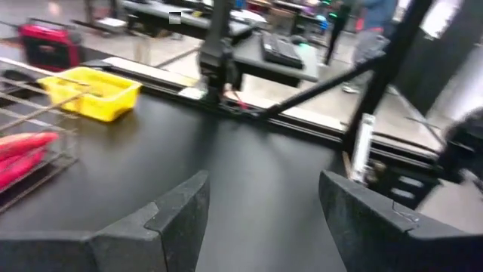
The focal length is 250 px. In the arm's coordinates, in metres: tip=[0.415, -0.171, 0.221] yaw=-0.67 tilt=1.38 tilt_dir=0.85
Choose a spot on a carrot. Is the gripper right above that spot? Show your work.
Carrot: at (17, 143)
Going straight down, the gripper lands: below the image
Offset right in the image ≈ -0.285 m
Offset up in the image ≈ 0.196 m
Image right, in the arm's axes = (cos(yaw), sin(yaw)) = (cos(-0.67), sin(-0.67)) = (0.784, -0.621)
Image up, in the arm's axes = (-sin(yaw), cos(yaw)) = (0.621, 0.784)
Move = offset right × image right + offset up × image up = -0.285 × (0.784, -0.621) + 0.196 × (0.621, 0.784) = (-0.102, 0.331) m
Target = tip + move = (0.415, -0.171) + (-0.102, 0.331) = (0.313, 0.160) m
Distance to move = √((-0.102)² + 0.331²) = 0.346 m
Lined up (within 0.02 m)? 0.346 ≥ 0.02, so no
